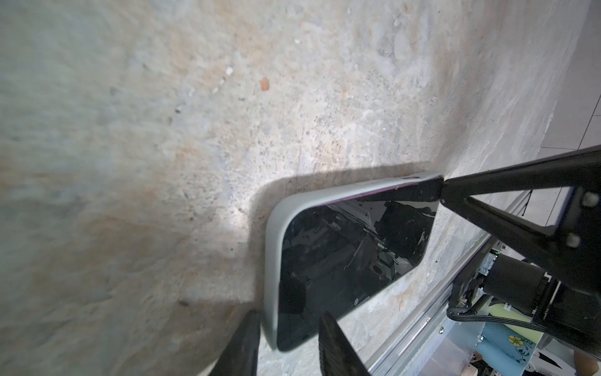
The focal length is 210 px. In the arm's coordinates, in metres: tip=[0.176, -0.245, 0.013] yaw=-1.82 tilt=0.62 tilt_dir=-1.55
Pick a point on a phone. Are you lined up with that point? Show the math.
Phone: at (347, 237)
Spot straight below the gripper: (288, 322)
Offset right in the picture ≈ 0.035 m
Offset up in the picture ≈ 0.030 m
Picture right, in the arm's axes = (cos(yaw), sin(yaw)) = (cos(-1.82), sin(-1.82)) = (-0.247, -0.969)
Picture up, in the arm's axes = (-sin(yaw), cos(yaw)) = (0.969, -0.247)
Move = offset right × picture right + offset up × picture up = 0.035 × (-0.247, -0.969) + 0.030 × (0.969, -0.247) = (0.020, -0.041) m
Target = tip + move = (0.176, -0.245) + (0.020, -0.041) = (0.196, -0.286) m
Length of the move = √(0.020² + (-0.041)²) = 0.046 m
Lined up (within 0.02 m)? 0.046 ≥ 0.02, so no
